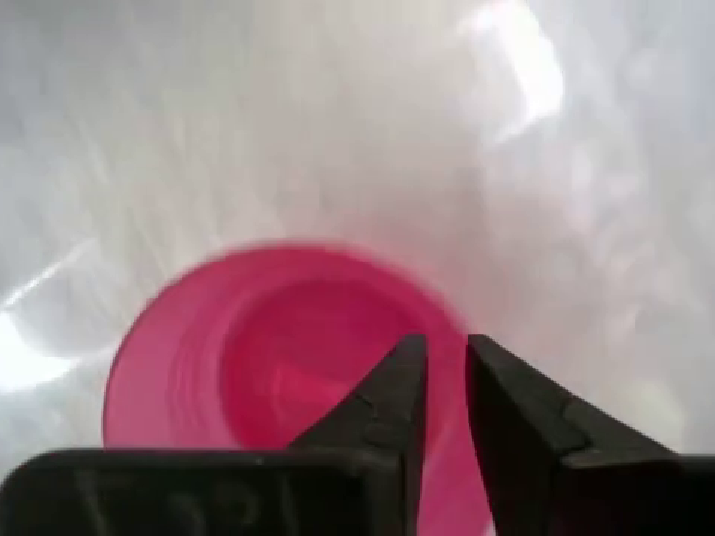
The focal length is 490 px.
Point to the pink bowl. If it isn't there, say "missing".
277,365
